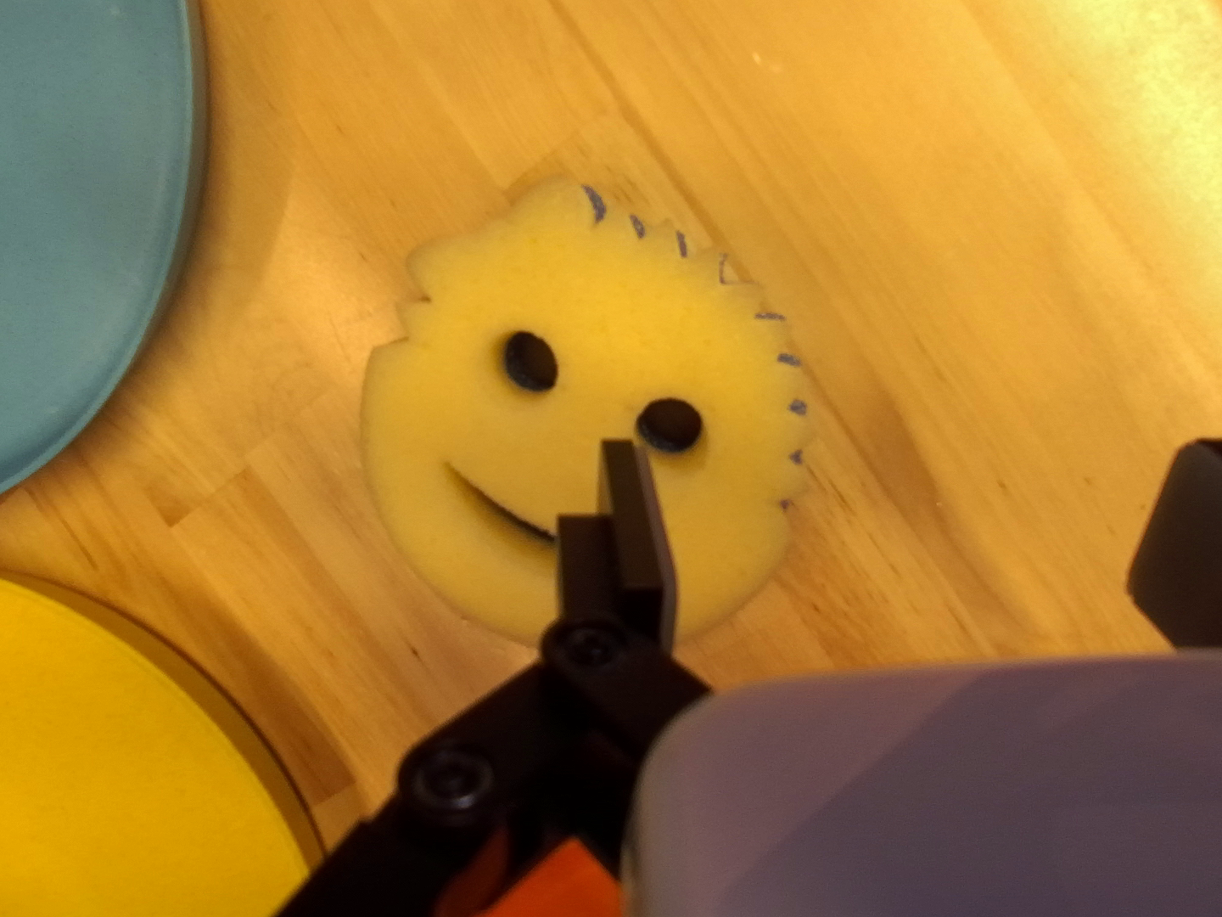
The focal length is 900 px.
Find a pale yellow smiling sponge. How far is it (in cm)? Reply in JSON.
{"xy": [583, 342], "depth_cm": 19.2}
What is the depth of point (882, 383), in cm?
21.5
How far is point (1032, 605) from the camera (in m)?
0.218
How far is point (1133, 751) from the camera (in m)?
0.070
